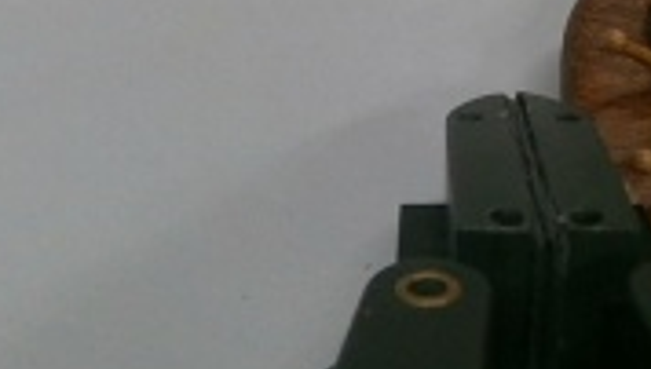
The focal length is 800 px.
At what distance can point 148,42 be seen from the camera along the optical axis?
0.433ft

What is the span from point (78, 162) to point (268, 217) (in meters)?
0.030

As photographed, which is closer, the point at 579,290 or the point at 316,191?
the point at 579,290

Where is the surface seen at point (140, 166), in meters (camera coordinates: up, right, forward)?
(0.003, -0.027, 0.123)

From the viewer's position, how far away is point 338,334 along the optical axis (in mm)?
110

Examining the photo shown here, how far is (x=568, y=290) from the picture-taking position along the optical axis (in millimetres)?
68

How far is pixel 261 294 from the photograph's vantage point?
0.372ft

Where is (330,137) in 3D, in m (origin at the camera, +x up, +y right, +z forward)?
(0.007, 0.001, 0.122)

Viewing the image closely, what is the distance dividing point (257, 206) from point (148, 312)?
2.1cm

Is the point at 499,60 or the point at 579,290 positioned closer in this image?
the point at 579,290

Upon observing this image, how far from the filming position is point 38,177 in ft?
0.404

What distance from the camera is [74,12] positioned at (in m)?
0.135

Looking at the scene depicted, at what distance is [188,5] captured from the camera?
0.441 ft

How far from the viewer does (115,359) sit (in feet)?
0.365

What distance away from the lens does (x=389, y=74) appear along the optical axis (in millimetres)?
126

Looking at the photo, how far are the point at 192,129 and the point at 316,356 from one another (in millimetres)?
40

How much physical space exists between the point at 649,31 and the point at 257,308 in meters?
0.064

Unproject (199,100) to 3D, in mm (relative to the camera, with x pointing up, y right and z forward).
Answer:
(13, -19, 127)
